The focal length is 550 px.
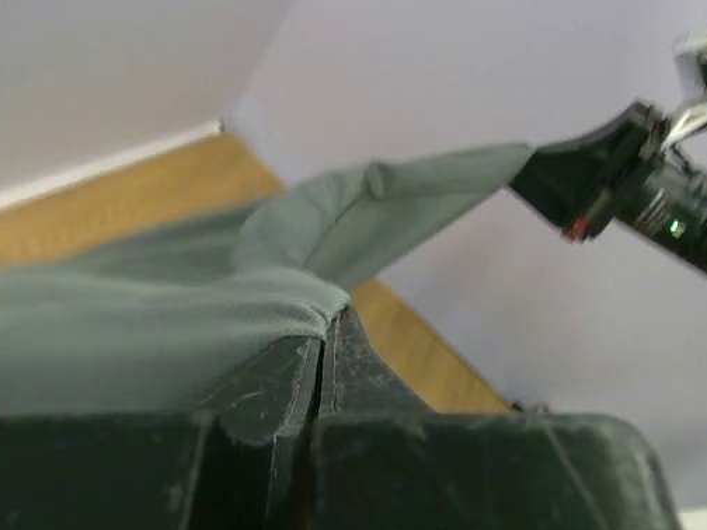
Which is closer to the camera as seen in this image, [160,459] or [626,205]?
[160,459]

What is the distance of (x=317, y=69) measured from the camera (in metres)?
0.863

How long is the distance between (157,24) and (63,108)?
5.86 inches

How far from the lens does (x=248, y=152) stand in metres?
0.899

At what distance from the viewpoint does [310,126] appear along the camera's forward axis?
91.6 cm

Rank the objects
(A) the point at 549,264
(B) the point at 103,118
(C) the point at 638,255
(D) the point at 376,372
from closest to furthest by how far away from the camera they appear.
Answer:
(D) the point at 376,372
(B) the point at 103,118
(C) the point at 638,255
(A) the point at 549,264

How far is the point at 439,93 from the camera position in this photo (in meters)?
0.796

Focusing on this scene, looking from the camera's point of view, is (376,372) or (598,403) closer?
(376,372)

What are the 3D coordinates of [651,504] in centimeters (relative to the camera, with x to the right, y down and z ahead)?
(1.7, 1.4, 3.1)

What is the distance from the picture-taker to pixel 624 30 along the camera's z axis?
658mm

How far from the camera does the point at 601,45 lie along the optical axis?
677mm

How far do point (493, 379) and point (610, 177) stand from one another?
1.975 ft

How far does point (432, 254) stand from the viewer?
36.36 inches

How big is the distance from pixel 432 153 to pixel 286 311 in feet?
2.436

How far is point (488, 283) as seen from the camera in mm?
903

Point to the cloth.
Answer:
[178,314]

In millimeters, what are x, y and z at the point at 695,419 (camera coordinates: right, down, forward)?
(529, 240, 850)

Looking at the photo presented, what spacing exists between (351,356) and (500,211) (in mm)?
776
